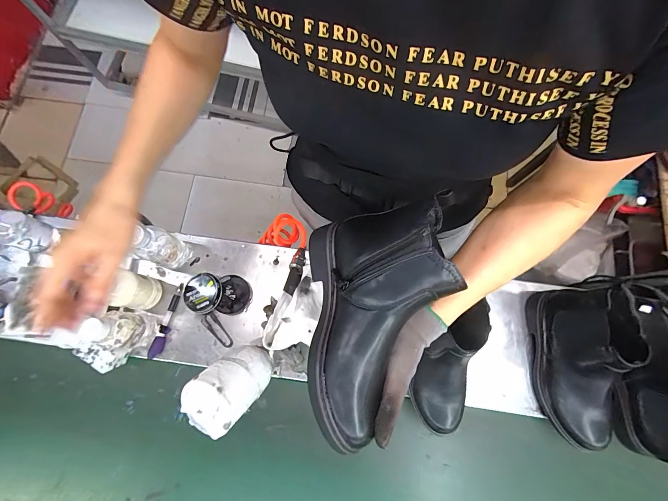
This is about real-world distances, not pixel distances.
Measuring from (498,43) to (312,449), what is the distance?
0.606 m

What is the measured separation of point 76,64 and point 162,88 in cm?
216.7

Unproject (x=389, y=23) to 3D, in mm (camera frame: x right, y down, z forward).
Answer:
(34, -137, 194)

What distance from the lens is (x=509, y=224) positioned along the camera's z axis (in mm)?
335

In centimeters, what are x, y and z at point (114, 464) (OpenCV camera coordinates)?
(-37.8, 36.9, 55.3)

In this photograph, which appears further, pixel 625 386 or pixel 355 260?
pixel 625 386

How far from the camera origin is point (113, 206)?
1.048ft

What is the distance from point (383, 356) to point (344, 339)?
4.2 cm

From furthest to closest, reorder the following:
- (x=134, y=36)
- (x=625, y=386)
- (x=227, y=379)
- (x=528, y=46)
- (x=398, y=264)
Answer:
(x=134, y=36) > (x=625, y=386) > (x=227, y=379) > (x=398, y=264) > (x=528, y=46)

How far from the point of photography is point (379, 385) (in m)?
0.316

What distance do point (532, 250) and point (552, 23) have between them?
0.219 metres

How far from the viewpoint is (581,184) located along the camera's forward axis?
29.1 cm

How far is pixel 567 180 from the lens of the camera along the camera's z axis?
0.977 ft

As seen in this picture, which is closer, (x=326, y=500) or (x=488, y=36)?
(x=488, y=36)

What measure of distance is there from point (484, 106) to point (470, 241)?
7.28 inches

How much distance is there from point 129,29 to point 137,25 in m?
0.049

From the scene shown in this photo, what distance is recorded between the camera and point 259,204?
4.880 ft

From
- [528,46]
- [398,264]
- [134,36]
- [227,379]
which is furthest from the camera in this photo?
[134,36]

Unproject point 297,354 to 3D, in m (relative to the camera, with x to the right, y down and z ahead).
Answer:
(-0.059, 0.171, 0.526)

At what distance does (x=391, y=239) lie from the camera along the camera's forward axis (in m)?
0.323

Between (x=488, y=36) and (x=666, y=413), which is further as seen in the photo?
(x=666, y=413)

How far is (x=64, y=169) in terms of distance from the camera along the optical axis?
1.569 meters

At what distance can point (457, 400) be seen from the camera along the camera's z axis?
1.622 feet
